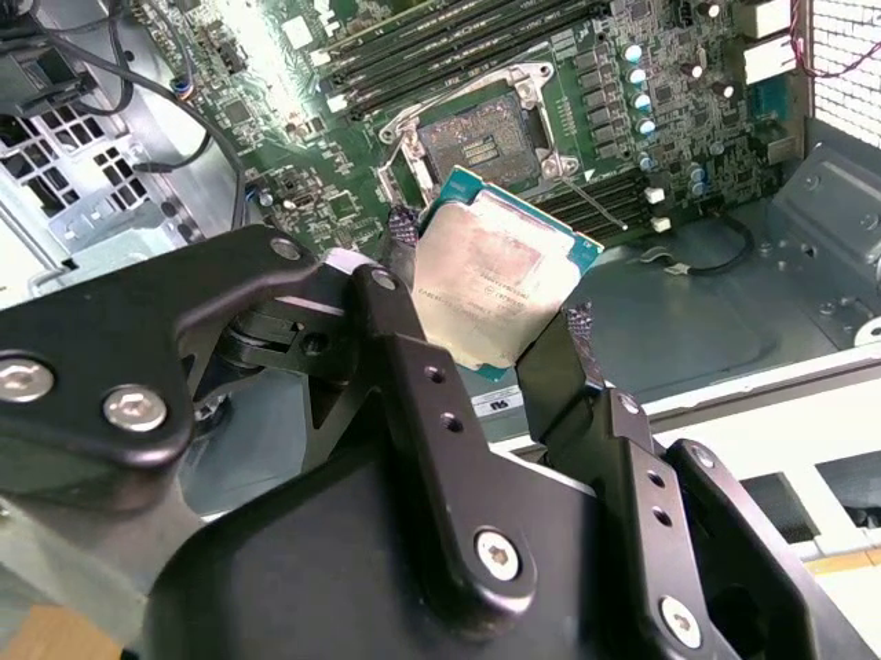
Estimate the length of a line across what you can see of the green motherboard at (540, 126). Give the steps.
Real size ≈ 31.5 cm
Opposite edges: (220, 126), (781, 126)
Size in the image = 781 - 220 = 561 px
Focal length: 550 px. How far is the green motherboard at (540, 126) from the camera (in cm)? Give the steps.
Depth = focal length · real size / size in the image = 550 · 31.5 / 561 = 30.9 cm
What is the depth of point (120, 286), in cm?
7.6
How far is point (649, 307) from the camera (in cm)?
30.1
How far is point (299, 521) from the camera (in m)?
0.06
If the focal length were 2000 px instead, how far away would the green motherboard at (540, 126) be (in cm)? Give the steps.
Depth = focal length · real size / size in the image = 2000 · 31.5 / 561 = 112.3 cm
